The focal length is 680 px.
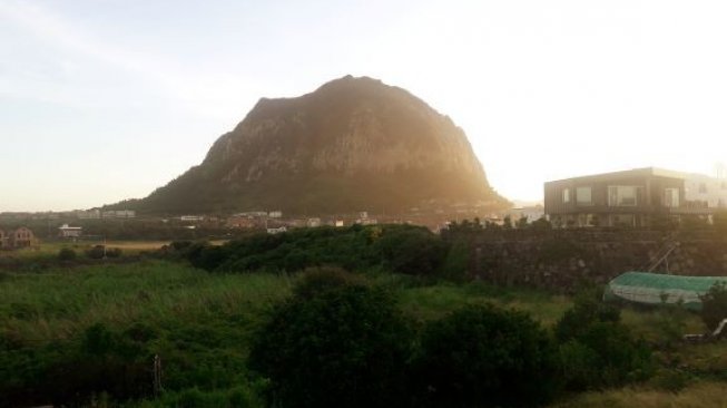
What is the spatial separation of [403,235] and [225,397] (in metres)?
21.6

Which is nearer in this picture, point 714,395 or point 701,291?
point 714,395

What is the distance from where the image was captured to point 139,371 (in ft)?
46.7

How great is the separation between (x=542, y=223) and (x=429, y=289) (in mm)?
5420

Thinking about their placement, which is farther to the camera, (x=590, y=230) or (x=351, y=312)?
(x=590, y=230)

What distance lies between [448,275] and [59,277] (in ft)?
73.5

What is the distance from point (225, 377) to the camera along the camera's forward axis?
14891 mm

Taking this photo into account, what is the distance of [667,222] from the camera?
1001 inches

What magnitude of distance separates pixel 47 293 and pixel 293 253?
13806 mm

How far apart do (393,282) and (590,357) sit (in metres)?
15.5

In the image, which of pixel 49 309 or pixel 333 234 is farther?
pixel 333 234

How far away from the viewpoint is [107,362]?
14.1m

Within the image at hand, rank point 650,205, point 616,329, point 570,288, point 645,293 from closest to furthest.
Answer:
point 616,329 < point 645,293 < point 570,288 < point 650,205

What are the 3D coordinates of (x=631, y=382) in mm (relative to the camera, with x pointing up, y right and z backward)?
(-2995, 4497, -11320)

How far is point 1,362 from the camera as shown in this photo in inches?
604

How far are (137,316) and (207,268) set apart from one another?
79.7ft

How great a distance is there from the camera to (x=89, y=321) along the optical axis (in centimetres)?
1911

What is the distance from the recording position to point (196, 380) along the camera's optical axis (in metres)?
14.8

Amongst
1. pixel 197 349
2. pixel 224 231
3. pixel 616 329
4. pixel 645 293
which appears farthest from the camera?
pixel 224 231

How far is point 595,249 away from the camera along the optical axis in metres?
25.4

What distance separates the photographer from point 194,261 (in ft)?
155

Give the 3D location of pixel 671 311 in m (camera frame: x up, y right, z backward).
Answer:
(-3.01, 8.65, -18.94)

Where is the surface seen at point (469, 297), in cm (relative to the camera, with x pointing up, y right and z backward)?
(-331, 377, -2405)
